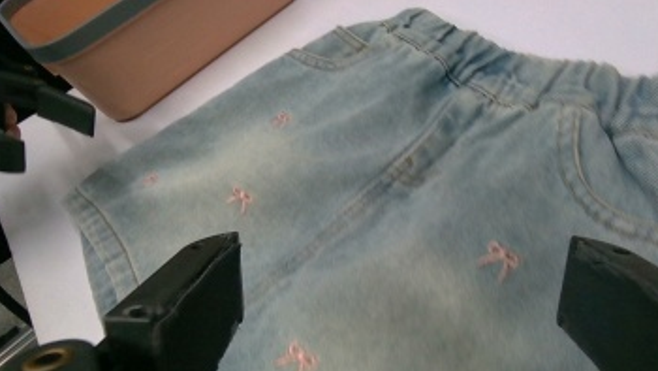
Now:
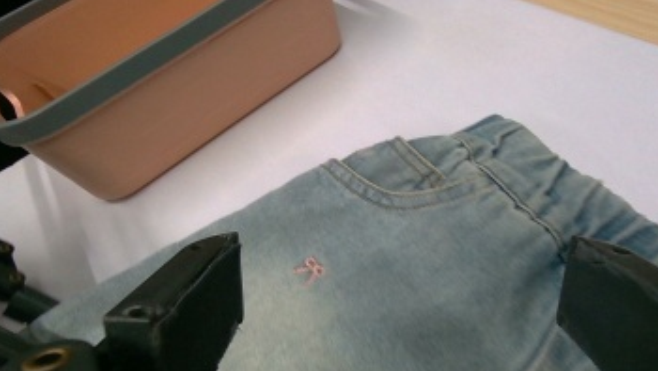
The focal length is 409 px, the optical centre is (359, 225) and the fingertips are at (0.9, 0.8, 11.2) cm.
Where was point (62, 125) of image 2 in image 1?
[81, 48]
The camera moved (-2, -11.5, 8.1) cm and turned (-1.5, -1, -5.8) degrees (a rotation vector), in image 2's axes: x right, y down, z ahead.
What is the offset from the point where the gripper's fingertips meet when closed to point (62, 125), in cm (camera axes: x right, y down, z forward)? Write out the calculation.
Match in image 1: (81, 48)
Lens distortion: small
Without the rotation = (81, 48) rotated by (1.5, 1, 5.8) degrees = (108, 10)
Shift in y = 10 − 125 = -115 px
Pixels from centre = 10 − 225 = -215 px
Depth = (focal length × move down − pixels from centre × move ahead) ÷ shift = (409 × (-11.5) − (-215) × 8.1) ÷ (-115) = (-4703.5 − (-1741.5)) ÷ (-115) = -2962 ÷ (-115) = 25.8 cm
Right of the camera ≈ -18.9 cm
Down from the camera ≈ -6.4 cm
Offset = (right, down, depth) − fingertips = (-18.9, -6.4, 25.8) − (0.9, 0.8, 11.2) = (-19.8, -7.2, 14.6) cm
Would closing now pinch that exact spot? no
